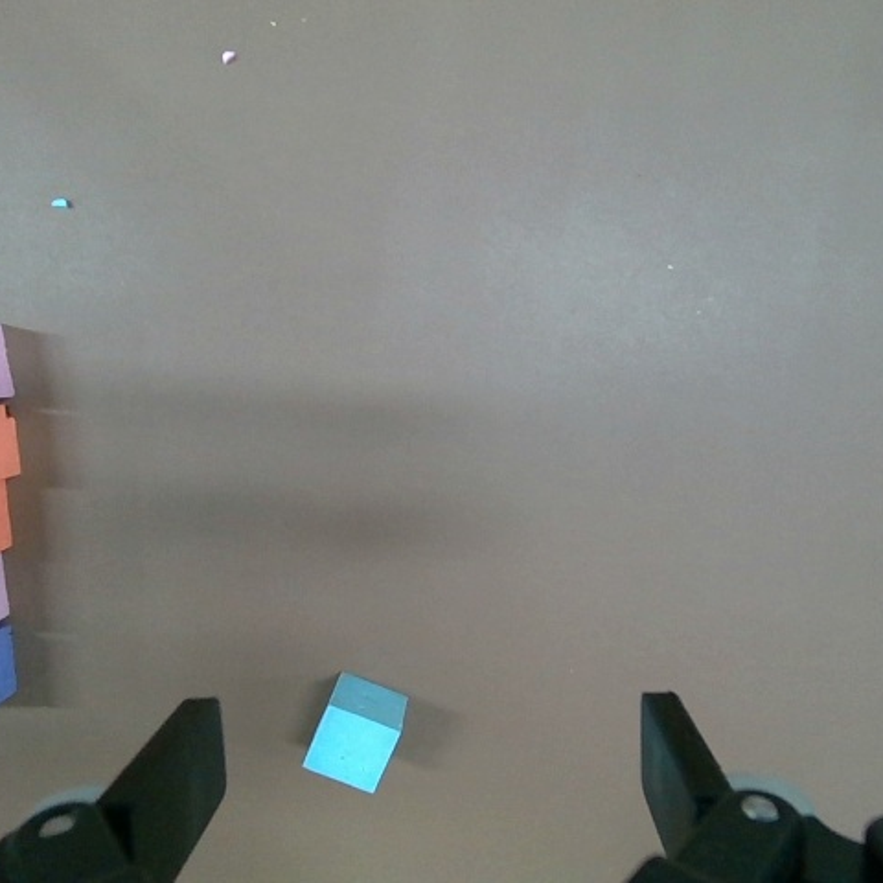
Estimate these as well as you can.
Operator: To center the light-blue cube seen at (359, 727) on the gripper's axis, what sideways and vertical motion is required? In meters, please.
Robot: The gripper should go 0.081 m to the left and 0.207 m down.
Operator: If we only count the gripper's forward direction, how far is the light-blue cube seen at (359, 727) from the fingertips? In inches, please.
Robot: About 14.7 in, forward only.
